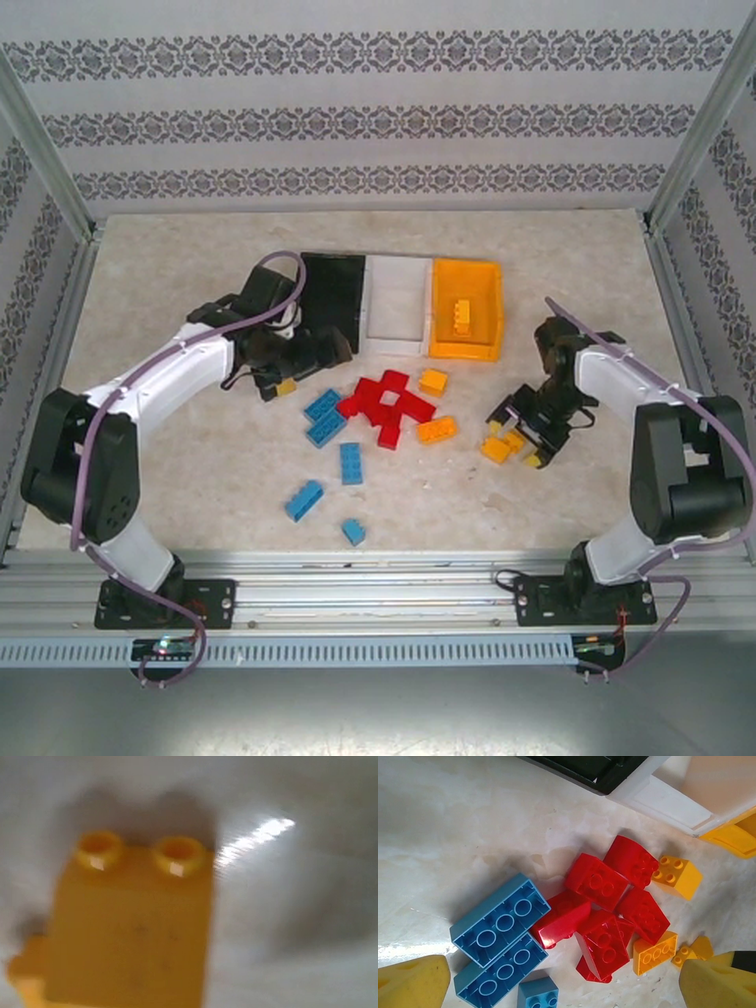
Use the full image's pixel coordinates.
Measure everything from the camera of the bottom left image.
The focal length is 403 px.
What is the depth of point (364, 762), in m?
0.068
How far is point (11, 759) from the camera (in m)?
0.079
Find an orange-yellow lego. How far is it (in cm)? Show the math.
Location: (129, 947)
Opposite edges: (45, 931), (207, 946)
Size in the image = √((207 - 45)² + (946 - 931)²) = 163 px
Physical size ≈ 3.2 cm
Depth = focal length · physical size / size in the image = 403 · 3.2 / 163 = 7.9 cm
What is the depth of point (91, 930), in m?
0.077
